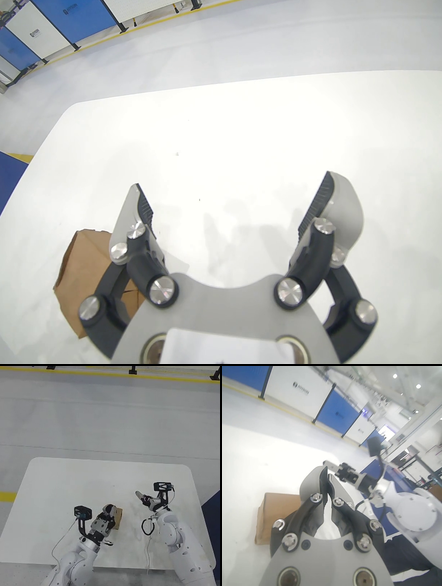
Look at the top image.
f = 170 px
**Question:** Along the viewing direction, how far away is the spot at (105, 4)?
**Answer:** 2.576 metres

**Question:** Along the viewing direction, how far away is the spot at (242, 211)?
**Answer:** 0.246 metres

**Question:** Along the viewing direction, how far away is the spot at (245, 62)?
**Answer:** 1.461 metres

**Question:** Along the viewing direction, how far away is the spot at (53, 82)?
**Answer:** 2.851 metres

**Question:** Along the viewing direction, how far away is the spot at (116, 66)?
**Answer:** 2.263 metres

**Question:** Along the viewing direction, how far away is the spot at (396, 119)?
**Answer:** 0.232 metres

